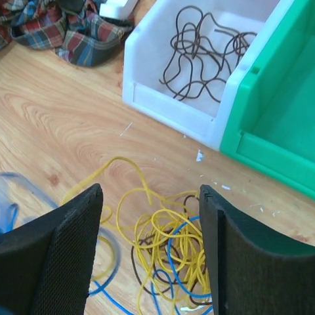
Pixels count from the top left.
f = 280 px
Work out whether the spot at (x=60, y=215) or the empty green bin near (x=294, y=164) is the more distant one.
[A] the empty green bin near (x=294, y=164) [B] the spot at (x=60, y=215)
A

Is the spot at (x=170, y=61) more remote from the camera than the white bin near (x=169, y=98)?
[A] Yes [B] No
A

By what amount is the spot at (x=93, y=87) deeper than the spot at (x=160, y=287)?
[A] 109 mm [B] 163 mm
A

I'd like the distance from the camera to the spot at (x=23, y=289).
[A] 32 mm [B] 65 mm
B

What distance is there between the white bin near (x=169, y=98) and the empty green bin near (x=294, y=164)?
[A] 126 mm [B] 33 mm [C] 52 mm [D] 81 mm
A

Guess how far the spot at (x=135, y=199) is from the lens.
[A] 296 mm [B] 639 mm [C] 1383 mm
A

